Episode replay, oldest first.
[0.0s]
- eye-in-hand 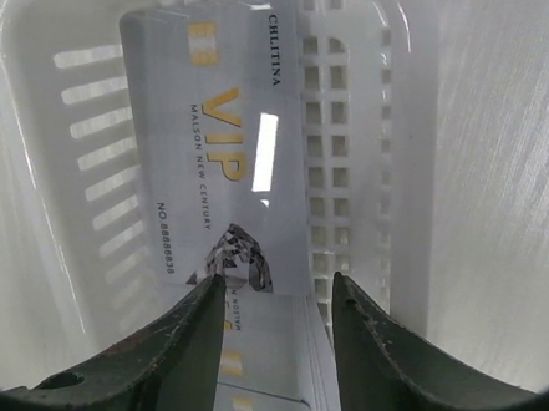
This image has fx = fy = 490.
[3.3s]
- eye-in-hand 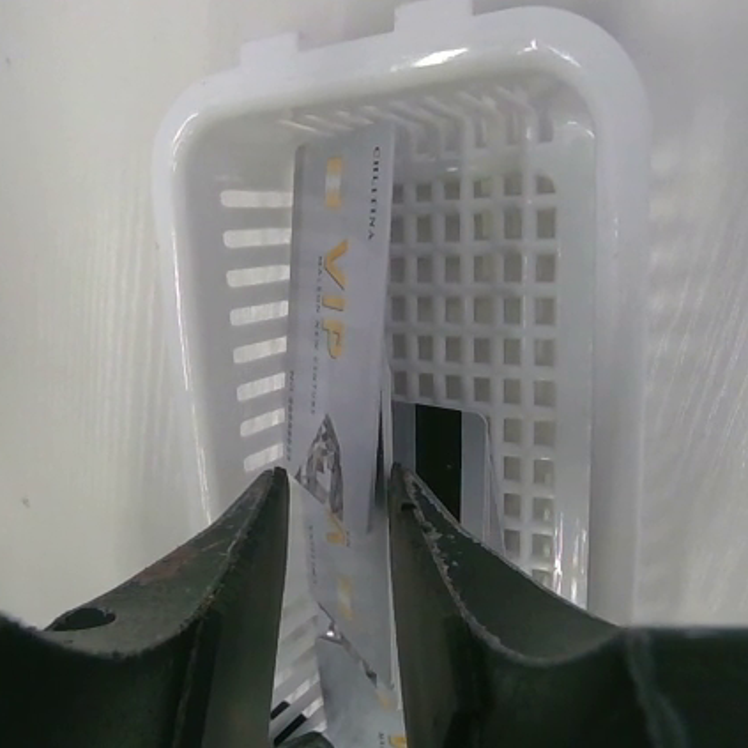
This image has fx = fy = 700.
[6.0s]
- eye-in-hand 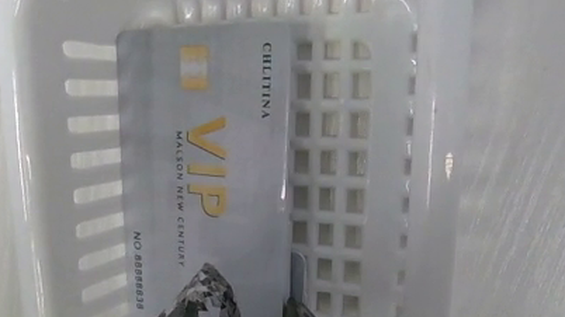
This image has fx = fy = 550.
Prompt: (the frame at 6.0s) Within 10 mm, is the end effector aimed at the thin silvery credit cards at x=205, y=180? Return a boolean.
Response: False

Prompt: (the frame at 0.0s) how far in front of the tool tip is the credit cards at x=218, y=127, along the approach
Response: The gripper's remaining advance to be level with the credit cards at x=218, y=127 is 32 mm.

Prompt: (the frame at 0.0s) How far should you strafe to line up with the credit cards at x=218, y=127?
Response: Centering the tool tip on the credit cards at x=218, y=127 calls for a sideways translation of 17 mm to the left.

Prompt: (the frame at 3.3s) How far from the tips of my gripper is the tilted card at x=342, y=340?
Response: The straight-line distance between the gripper tips and the tilted card at x=342, y=340 is 31 mm.

